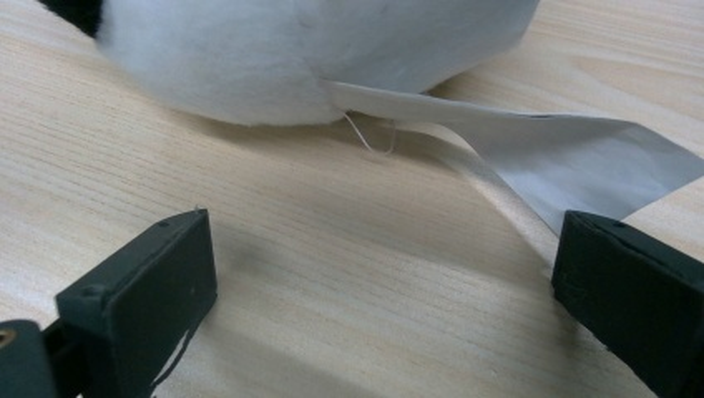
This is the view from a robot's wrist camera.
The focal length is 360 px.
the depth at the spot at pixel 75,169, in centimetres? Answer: 11.5 cm.
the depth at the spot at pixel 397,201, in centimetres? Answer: 11.0 cm.
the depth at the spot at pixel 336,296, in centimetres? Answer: 9.7 cm.
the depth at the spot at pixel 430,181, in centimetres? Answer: 11.3 cm.
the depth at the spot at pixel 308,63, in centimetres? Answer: 8.3 cm.
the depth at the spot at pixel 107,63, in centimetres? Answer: 13.7 cm.
